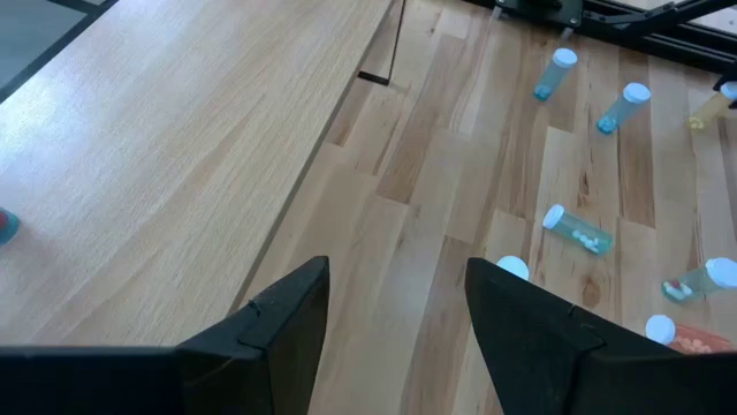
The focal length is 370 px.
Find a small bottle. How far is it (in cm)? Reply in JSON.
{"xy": [561, 223], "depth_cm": 38.0}
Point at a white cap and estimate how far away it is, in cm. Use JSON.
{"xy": [661, 326], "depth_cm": 33.9}
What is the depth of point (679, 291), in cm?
36.3
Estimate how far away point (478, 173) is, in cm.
42.0
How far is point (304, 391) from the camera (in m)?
0.079
